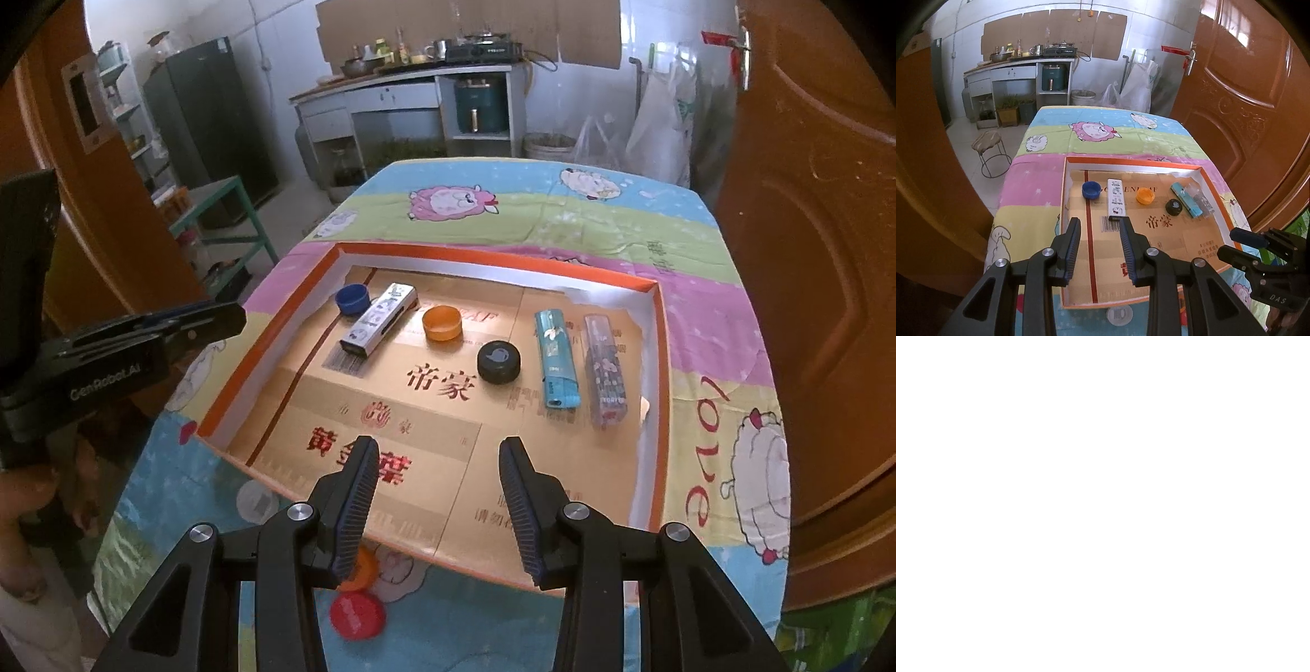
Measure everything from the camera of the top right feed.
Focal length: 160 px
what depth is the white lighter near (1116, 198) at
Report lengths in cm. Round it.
24 cm
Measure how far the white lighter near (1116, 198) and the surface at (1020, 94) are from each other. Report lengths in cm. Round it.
188 cm
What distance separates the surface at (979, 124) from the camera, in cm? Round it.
140 cm
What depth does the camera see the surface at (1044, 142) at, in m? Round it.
0.34 m
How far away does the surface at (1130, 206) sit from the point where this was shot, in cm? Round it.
25 cm
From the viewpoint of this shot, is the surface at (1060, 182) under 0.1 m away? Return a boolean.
false
